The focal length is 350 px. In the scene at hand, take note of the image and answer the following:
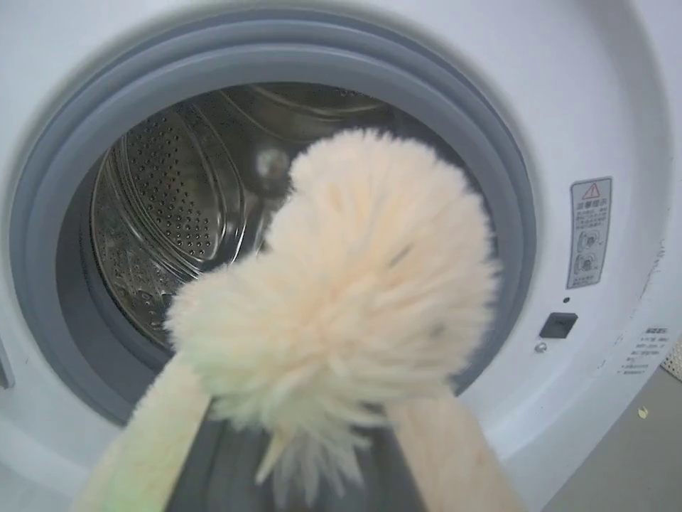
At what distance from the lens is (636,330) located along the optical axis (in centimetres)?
26.8

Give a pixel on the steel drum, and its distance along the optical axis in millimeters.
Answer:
(165, 192), 539 millimeters

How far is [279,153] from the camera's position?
1.732ft

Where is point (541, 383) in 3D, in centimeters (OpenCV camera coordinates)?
(16.6, 10.6, 31.0)

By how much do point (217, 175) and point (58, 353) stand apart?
1.240ft

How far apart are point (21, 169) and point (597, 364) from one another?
1.328ft

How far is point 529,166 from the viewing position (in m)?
0.21

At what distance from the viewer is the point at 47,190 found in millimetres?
164

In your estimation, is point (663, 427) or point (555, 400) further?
point (663, 427)

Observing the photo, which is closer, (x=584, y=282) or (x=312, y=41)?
(x=312, y=41)

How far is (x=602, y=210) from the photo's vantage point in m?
0.23

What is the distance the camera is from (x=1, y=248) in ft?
0.58

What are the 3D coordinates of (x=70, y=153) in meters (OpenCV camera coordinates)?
(-0.138, -0.052, 0.158)

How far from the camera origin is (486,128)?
0.629 ft

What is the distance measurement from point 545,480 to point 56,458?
0.45 metres

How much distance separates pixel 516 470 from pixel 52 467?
405 mm

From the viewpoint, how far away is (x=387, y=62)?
16.9 cm

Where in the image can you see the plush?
(344, 284)
